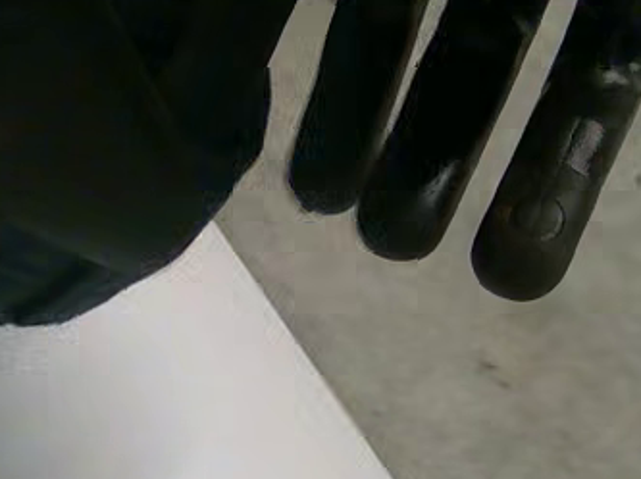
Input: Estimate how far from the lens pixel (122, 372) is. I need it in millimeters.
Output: 344mm
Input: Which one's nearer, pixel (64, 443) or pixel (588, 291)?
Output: pixel (64, 443)
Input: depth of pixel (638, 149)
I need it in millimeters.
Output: 512mm
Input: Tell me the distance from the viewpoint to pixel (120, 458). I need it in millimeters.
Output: 301mm
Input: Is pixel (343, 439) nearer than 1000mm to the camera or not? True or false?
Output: true
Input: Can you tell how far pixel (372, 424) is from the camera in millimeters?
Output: 569mm
